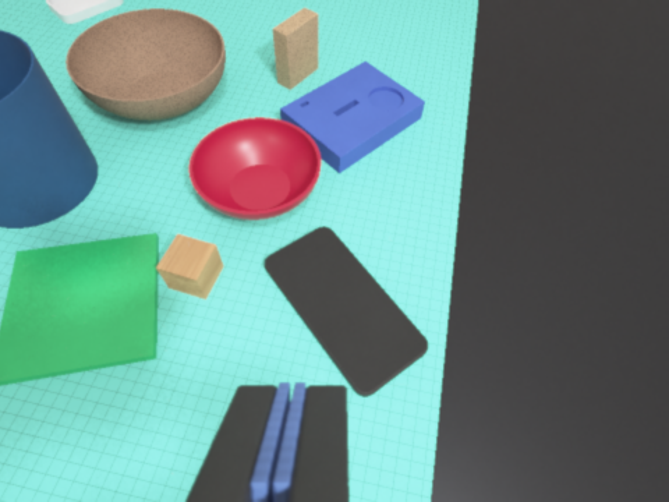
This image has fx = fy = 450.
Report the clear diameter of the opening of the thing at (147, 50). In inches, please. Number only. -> 5.7
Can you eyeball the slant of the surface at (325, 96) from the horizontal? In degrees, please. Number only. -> 0
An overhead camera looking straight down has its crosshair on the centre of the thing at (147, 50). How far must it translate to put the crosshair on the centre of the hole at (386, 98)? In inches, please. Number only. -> 9.4
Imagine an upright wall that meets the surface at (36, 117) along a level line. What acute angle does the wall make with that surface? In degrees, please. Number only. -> 0
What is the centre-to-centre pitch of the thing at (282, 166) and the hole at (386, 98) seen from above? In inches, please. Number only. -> 6.3
